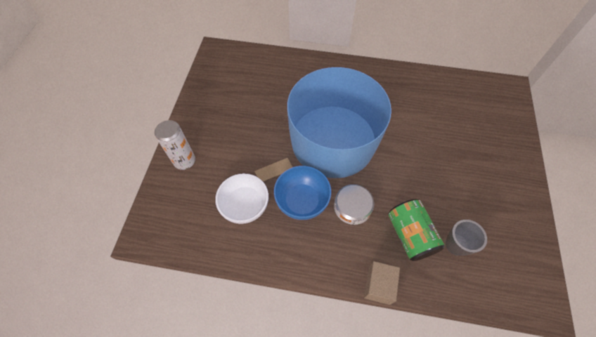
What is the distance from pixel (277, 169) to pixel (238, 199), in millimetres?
115
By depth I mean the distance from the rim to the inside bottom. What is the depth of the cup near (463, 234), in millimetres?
59
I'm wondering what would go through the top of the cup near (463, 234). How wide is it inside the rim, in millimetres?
58
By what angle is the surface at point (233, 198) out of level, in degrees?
0
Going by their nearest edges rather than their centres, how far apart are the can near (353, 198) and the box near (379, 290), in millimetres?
94
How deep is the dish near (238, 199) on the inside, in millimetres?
32
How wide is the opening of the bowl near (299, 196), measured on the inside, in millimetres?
118
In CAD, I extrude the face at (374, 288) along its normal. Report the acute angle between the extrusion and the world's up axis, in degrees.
1
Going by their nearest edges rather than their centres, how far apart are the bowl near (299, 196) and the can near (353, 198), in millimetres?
14
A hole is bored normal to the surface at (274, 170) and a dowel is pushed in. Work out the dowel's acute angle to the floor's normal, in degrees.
0
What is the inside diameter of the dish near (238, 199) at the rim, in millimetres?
108
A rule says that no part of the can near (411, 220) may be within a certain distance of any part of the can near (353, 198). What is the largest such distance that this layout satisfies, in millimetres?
33
